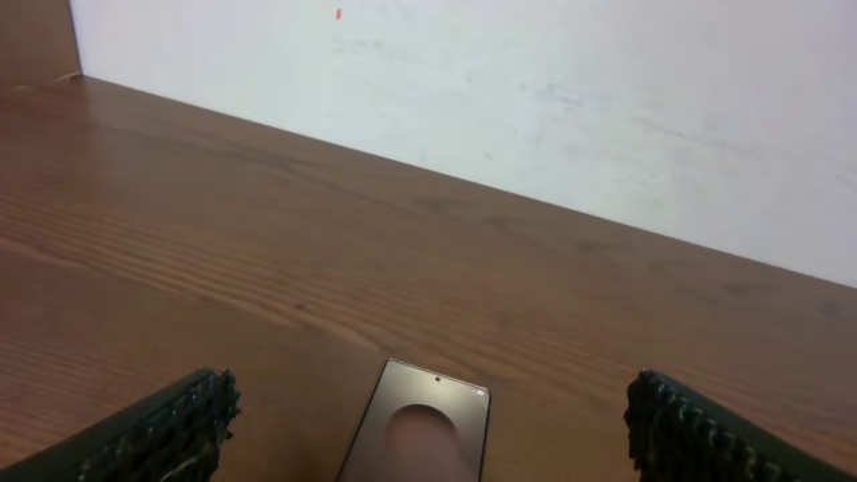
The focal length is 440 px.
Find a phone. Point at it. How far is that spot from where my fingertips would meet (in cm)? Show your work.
Where the fingertips would meet: pixel (428, 395), depth ≈ 9.5 cm
Phone: pixel (418, 443), depth ≈ 25.8 cm
Ahead = object depth - fingertip depth = 25.8 - 9.5 = 16.3 cm
Right of the fingertips ≈ -0.7 cm
Down from the fingertips ≈ 8.7 cm
Distance = √(ahead² + right² + down²) = √(16.3² + (-0.7)² + 8.7²) = 18.5 cm
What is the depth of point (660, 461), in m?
0.090
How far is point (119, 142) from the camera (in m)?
0.472
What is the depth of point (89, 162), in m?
0.425
